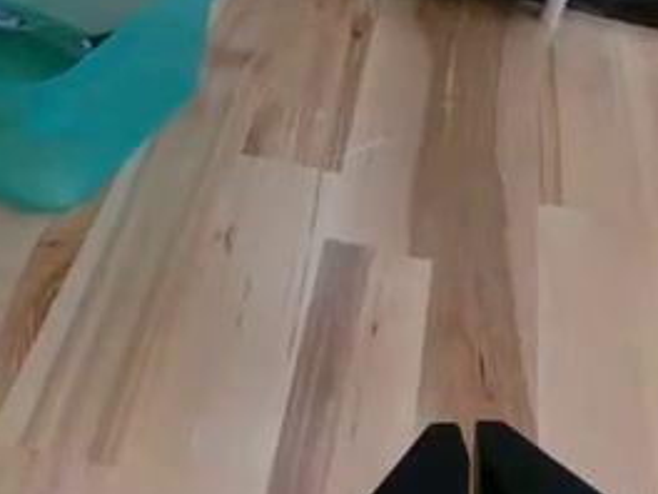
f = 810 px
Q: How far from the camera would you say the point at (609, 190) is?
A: The estimated depth of the point at (609, 190) from the camera is 14.7 in.
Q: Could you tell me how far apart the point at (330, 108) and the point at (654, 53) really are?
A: The estimated distance from the point at (654, 53) to the point at (330, 108) is 8.0 in.
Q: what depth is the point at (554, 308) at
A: The range from the camera to the point at (554, 308) is 12.5 in.
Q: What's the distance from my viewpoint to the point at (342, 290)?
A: The distance between the camera and the point at (342, 290) comes out to 12.3 in.
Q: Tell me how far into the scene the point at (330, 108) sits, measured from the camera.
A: From the look of it, the point at (330, 108) is 15.3 in from the camera.
